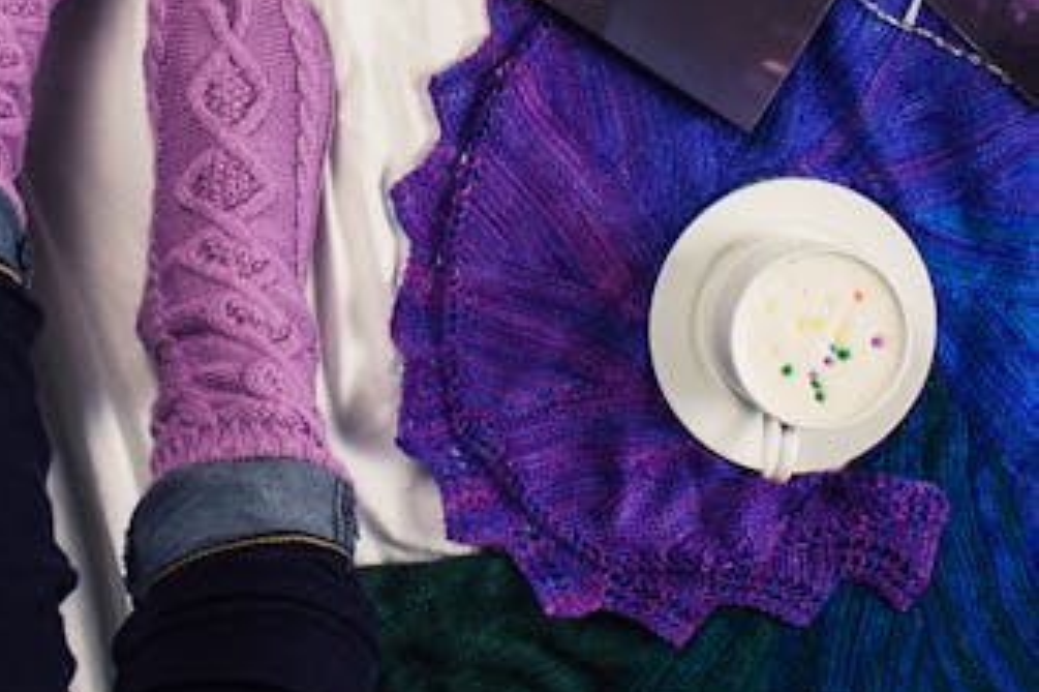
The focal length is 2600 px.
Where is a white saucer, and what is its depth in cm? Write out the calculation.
Position in the image: (804, 221)
Opposite edges: (696, 439), (866, 200)
Apparent span = √((866 − 696)² + (439 − 200)²) = 293 px
True span ≈ 14.4 cm
Distance from the camera = focal length × true span ÷ apparent span = 2600 × 14.4 ÷ 293 = 127.8 cm
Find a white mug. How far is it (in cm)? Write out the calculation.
Position in the image: (804, 336)
Opposite edges: (758, 237), (845, 426)
Apparent span = √((845 − 758)² + (426 − 237)²) = 208 px
True span ≈ 9.7 cm
Distance from the camera = focal length × true span ÷ apparent span = 2600 × 9.7 ÷ 208 = 121.2 cm
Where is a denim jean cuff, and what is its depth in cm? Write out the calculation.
Position in the image: (234, 513)
Opposite edges: (128, 535), (352, 491)
Apparent span = √((352 − 128)² + (535 − 491)²) = 228 px
True span ≈ 11.1 cm
Distance from the camera = focal length × true span ÷ apparent span = 2600 × 11.1 ÷ 228 = 126.6 cm
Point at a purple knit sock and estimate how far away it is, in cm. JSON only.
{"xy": [234, 209], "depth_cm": 132.7}
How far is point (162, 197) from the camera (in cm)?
134.7
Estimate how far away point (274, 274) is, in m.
1.330
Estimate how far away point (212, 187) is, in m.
1.338
